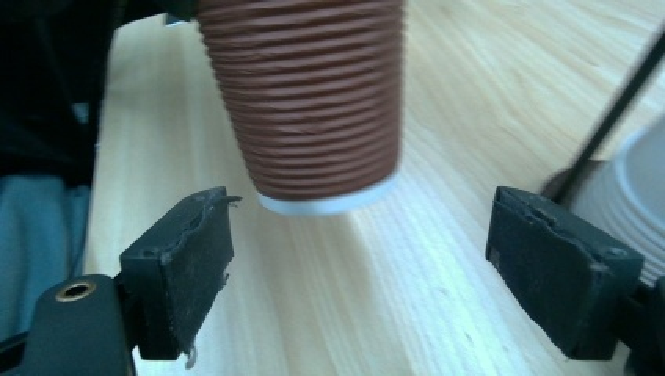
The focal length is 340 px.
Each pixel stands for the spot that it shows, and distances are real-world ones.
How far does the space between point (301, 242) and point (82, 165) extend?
0.743ft

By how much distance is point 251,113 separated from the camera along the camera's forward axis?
0.369 feet

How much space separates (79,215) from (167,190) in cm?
6.7

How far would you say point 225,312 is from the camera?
194 mm

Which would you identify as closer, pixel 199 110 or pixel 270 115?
pixel 270 115

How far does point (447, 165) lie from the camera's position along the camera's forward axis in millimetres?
234

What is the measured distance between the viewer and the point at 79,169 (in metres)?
0.300

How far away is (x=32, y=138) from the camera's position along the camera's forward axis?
0.912 ft

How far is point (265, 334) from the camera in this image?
184 mm

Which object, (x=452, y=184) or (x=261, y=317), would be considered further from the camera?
(x=452, y=184)

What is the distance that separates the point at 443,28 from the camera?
326 millimetres

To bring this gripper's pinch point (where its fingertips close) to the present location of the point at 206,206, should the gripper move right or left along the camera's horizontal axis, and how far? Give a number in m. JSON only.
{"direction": "left", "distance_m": 0.039}

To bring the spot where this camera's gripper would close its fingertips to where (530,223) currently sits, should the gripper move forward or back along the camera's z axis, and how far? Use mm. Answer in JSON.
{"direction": "back", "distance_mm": 34}

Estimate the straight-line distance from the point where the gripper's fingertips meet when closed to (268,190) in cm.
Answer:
3.8

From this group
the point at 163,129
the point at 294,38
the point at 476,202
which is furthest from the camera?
the point at 163,129

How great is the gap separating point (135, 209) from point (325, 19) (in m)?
0.216

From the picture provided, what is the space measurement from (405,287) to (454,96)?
0.534ft

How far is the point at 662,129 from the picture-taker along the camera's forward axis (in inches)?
5.32

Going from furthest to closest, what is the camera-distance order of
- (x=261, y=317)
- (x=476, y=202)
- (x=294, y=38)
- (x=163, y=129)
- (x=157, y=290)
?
(x=163, y=129) > (x=476, y=202) > (x=261, y=317) > (x=294, y=38) > (x=157, y=290)

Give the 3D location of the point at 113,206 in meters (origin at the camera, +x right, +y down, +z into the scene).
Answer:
(-0.161, 0.014, 0.250)

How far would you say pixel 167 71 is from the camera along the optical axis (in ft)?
1.123

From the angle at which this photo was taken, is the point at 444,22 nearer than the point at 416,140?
No

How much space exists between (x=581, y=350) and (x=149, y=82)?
379 mm

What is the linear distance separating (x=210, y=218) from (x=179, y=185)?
0.629 ft

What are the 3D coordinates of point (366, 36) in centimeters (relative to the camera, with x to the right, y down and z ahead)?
(1.0, -4.4, 9.9)

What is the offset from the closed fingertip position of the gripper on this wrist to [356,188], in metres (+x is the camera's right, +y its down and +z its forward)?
(0.000, -0.006, 0.014)

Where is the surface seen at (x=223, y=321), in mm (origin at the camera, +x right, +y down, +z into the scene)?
(-61, 76, 191)
